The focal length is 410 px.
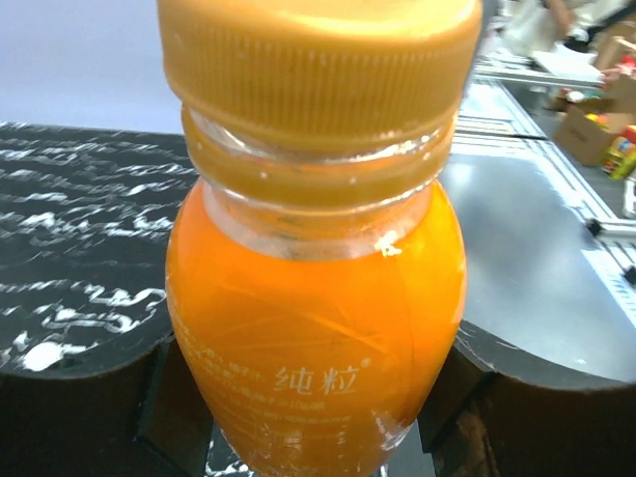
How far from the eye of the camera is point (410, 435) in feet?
1.375

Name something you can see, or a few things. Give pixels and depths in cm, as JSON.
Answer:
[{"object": "orange cap", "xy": [318, 63], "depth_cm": 4.2}, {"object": "orange bottle", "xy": [311, 333], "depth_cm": 6.5}]

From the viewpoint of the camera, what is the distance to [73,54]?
2.388 ft

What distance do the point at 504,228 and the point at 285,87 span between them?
0.720 meters

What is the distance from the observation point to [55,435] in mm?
53

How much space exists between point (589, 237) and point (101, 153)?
2.866ft

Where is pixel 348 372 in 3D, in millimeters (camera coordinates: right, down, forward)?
(5, 23, 68)

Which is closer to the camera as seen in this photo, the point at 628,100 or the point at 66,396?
the point at 66,396

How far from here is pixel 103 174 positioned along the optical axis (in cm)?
67.8

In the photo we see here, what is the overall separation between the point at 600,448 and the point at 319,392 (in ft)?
0.134

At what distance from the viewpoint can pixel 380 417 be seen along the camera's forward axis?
0.080 meters

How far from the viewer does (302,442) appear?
0.082 metres

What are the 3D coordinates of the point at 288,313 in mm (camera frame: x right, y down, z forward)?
(-5, 12, 64)

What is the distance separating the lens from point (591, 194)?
2.621ft

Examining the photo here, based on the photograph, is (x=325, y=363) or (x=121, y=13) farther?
(x=121, y=13)

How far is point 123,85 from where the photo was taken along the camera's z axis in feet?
2.517

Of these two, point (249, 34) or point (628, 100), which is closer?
point (249, 34)

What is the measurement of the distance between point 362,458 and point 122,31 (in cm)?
81.6
